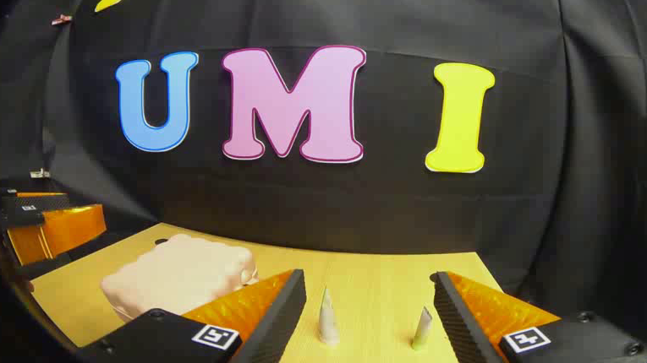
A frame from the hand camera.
what depth is point x=524, y=295 at
Use metres. Return JSON.
Answer:
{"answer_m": 0.655}
how far away is point x=321, y=154 from the camera in this shot
Use metres. Return JSON.
Answer:
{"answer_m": 0.642}
Is point x=494, y=325 or is point x=331, y=185 the farther one from the camera? Return JSON.
Answer:
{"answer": "point x=331, y=185"}
What distance separates point x=426, y=250 from the camera? Use metres. Return JSON.
Answer:
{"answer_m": 0.706}
